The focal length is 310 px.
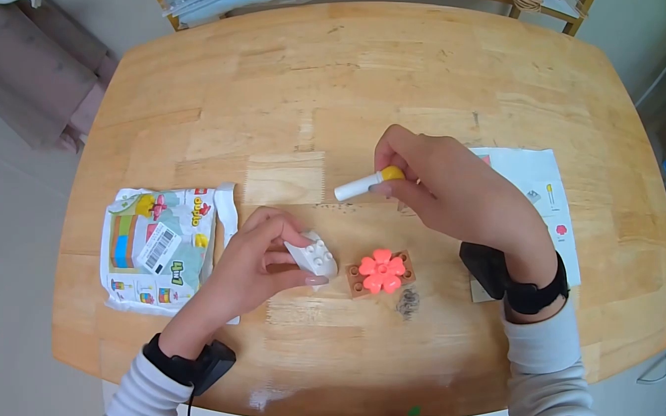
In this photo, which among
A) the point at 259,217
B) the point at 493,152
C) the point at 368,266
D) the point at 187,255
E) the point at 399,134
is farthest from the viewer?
the point at 493,152

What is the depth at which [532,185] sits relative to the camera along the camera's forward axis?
361 mm

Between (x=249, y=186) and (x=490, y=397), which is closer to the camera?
(x=490, y=397)

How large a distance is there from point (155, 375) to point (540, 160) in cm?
54.0

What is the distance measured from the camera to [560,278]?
180 millimetres

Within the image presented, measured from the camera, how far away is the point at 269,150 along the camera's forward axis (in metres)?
0.407

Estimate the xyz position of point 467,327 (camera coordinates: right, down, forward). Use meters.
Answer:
(0.158, 0.135, 0.310)

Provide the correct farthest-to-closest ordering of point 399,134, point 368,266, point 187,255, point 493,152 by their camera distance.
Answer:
point 493,152 → point 187,255 → point 368,266 → point 399,134

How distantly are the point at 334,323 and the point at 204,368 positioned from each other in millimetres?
151

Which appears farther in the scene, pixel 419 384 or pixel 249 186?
pixel 249 186

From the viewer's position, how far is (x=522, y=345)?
21.6 cm

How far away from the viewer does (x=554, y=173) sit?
361mm

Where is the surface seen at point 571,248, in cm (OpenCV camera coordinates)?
(33.6, 4.7, 32.7)

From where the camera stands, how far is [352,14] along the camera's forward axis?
49.4 centimetres

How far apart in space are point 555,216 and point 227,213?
44.4cm

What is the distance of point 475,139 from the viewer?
39.2 cm

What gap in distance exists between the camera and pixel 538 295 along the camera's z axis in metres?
0.187

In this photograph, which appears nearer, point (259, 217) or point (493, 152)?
point (259, 217)

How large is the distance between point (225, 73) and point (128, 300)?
1.290 feet

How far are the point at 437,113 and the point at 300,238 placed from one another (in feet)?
0.887

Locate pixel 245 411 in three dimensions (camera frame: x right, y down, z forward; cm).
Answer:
(-10.1, 23.9, 28.9)

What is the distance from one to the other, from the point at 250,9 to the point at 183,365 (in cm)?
61.1

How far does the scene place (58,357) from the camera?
1.046 feet
